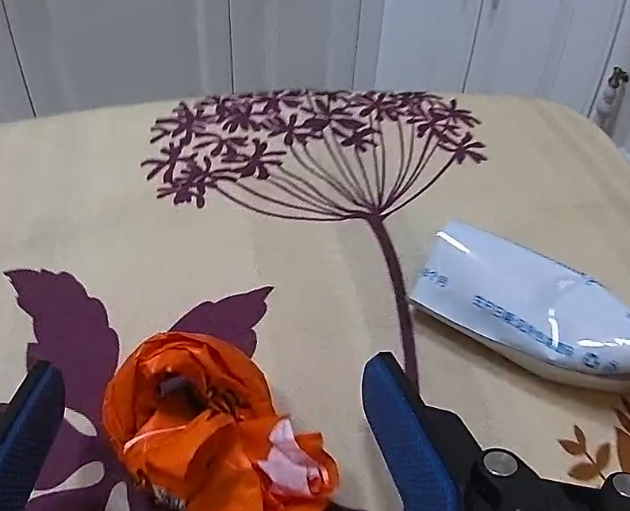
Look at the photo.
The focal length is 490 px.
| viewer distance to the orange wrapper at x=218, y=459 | 4in |
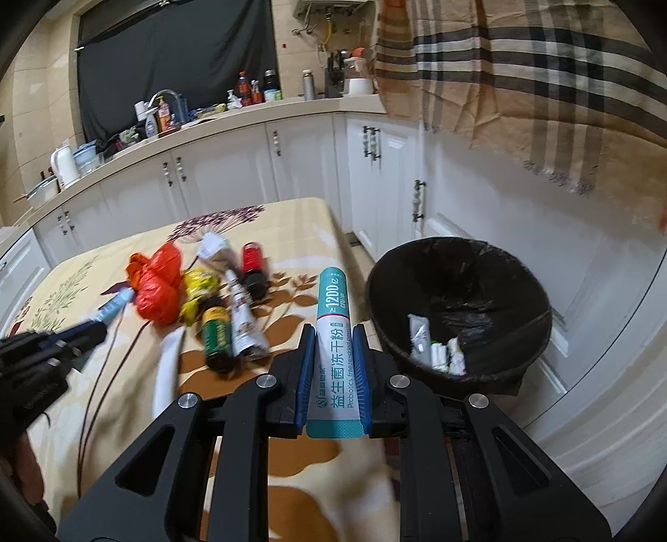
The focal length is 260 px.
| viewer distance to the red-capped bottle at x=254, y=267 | 9in |
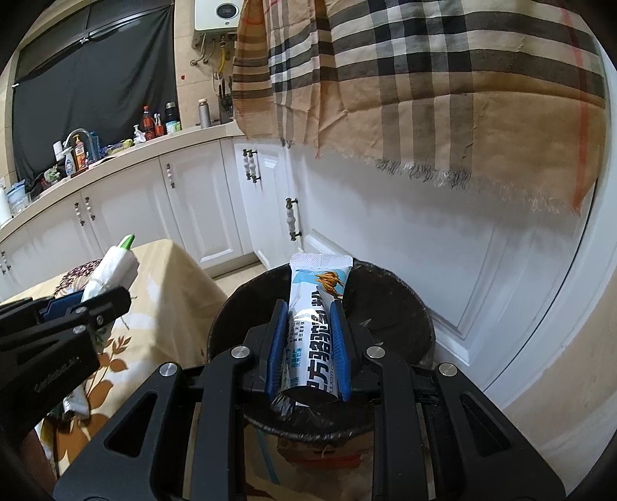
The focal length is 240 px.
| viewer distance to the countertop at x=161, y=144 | 32in |
